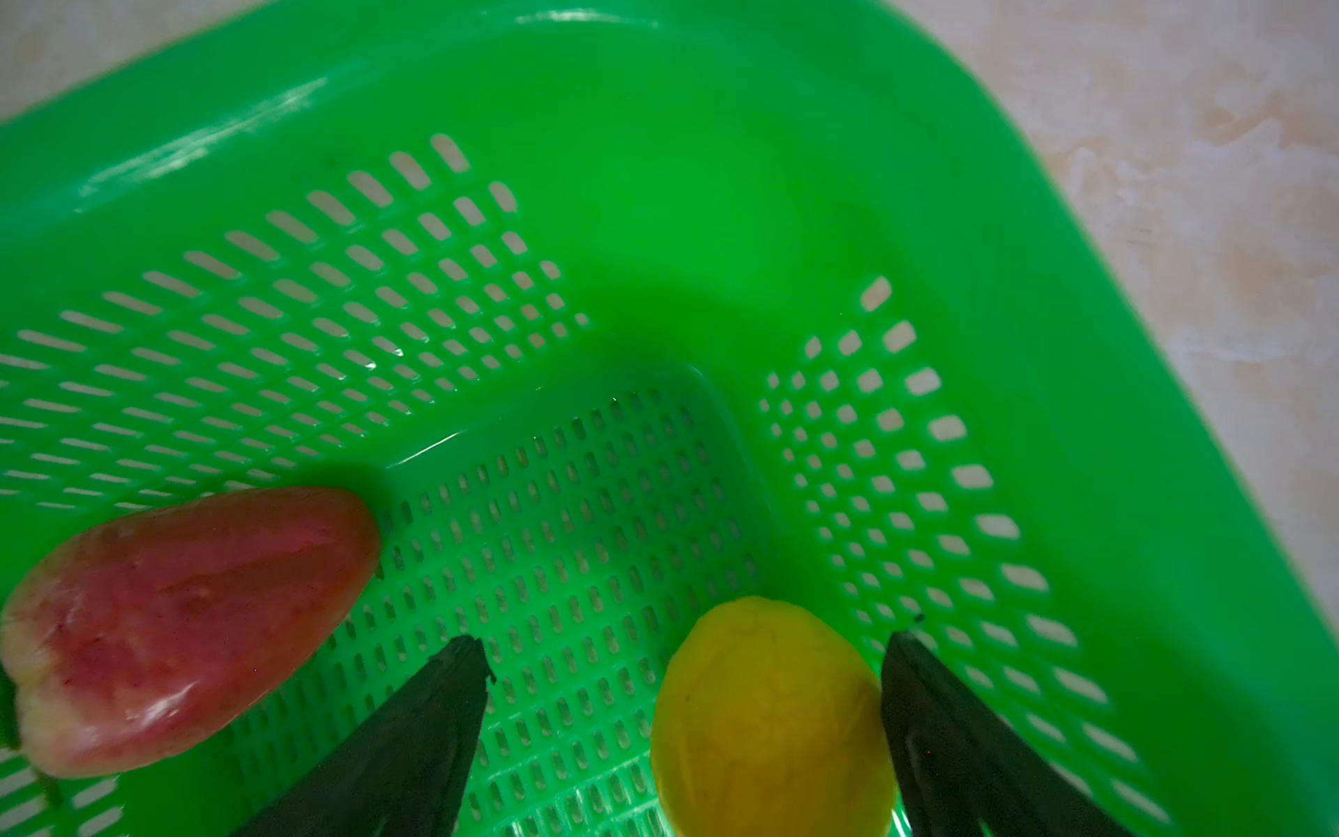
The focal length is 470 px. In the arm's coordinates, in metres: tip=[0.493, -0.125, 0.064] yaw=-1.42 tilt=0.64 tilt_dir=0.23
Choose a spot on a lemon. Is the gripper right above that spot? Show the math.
Lemon: pixel (771, 717)
Spot straight below the gripper: (675, 647)
Error right in the picture ≈ 0.019 m
Error up in the picture ≈ -0.007 m
Picture right, in the arm's axes = (cos(yaw), sin(yaw)) = (cos(-1.42), sin(-1.42)) = (0.150, -0.989)
Picture up, in the arm's axes = (-sin(yaw), cos(yaw)) = (0.989, 0.150)
Move = error right × picture right + error up × picture up = 0.019 × (0.150, -0.989) + (-0.007) × (0.989, 0.150) = (-0.004, -0.020) m
Goal = tip + move = (0.493, -0.125) + (-0.004, -0.020) = (0.489, -0.145) m
Distance to move = √((-0.004)² + (-0.020)²) = 0.02040 m
Lined up (within 0.02 m)? 0.02040 ≥ 0.02, so no
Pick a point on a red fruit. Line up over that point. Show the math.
Red fruit: pixel (182, 630)
Spot straight below the gripper: (675, 647)
Error right in the picture ≈ -0.114 m
Error up in the picture ≈ 0.003 m
Picture right, in the arm's axes = (cos(yaw), sin(yaw)) = (cos(-1.42), sin(-1.42)) = (0.150, -0.989)
Picture up, in the arm's axes = (-sin(yaw), cos(yaw)) = (0.989, 0.150)
Move = error right × picture right + error up × picture up = -0.114 × (0.150, -0.989) + 0.003 × (0.989, 0.150) = (-0.014, 0.113) m
Goal = tip + move = (0.493, -0.125) + (-0.014, 0.113) = (0.479, -0.012) m
Distance to move = √((-0.014)² + 0.113²) = 0.114 m
Lined up already (within 0.02 m)? 0.114 ≥ 0.02, so no
